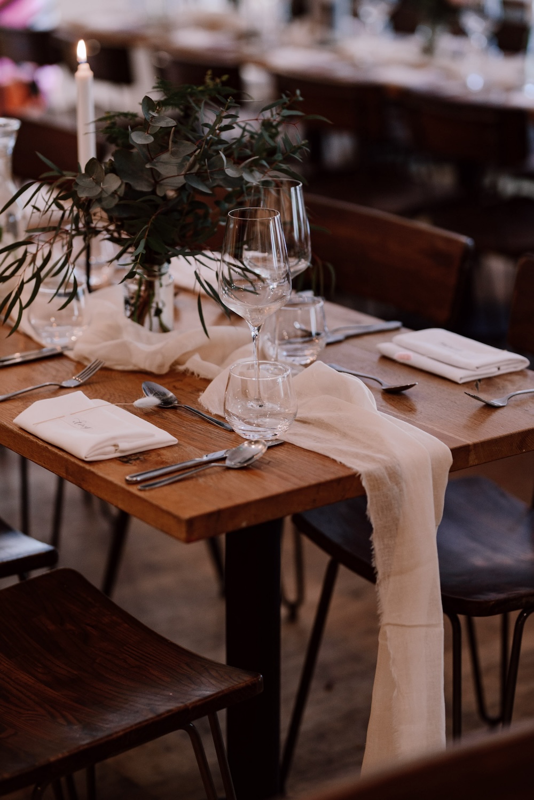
Question: Set the gripper width for the wine glass near (254, 267): how wide is it? Use feet. Leave out the unit.
Answer: 0.3

Question: Set the gripper width for the glass vase near (151, 298): how wide is it? Use feet. Leave out the unit.
Answer: 0.2

Question: Let me check the distance from the lit candle near (84, 108) to the silver knife near (184, 465). Use feet. Leave out the unit.
Answer: 2.4

Question: Is the silver knife near (184, 465) nearer to the camera than the lit candle near (84, 108), or the other way round?
Answer: silver knife

Question: How long is the wine glass near (254, 267) in actual size? Use feet. Leave out the unit.
Answer: 0.7

Question: What's nearer the camera in this picture, the glass vase near (151, 298) or the silver spoon near (231, 462)?
Answer: silver spoon

Question: What distance separates the wine glass near (254, 267) from the camera? Use feet. Leave out the unit.
Answer: 6.6

